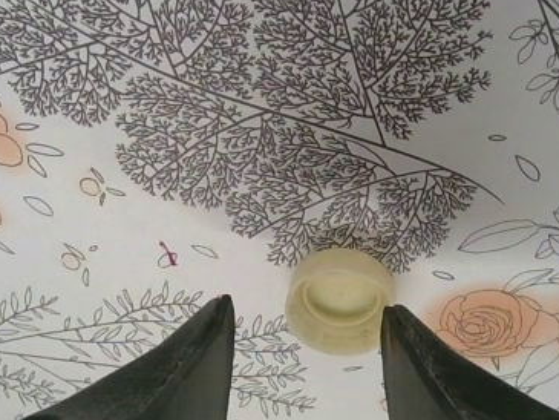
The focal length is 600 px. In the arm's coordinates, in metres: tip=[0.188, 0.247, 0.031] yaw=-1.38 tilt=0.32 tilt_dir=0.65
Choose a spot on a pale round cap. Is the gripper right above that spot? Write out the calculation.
Pale round cap: pixel (340, 301)
Going straight down, the gripper lands at: (317, 270)
Offset right in the picture ≈ 0.006 m
Offset up in the picture ≈ -0.012 m
Picture right, in the arm's axes = (cos(yaw), sin(yaw)) = (cos(-1.38), sin(-1.38)) = (0.190, -0.982)
Picture up, in the arm's axes = (-sin(yaw), cos(yaw)) = (0.982, 0.190)
Move = offset right × picture right + offset up × picture up = 0.006 × (0.190, -0.982) + (-0.012) × (0.982, 0.190) = (-0.011, -0.008) m
New position = tip + move = (0.188, 0.247) + (-0.011, -0.008) = (0.177, 0.239) m
Distance to move = √((-0.011)² + (-0.008)²) = 0.014 m
Lined up (within 0.02 m)? 0.014 < 0.02, so yes
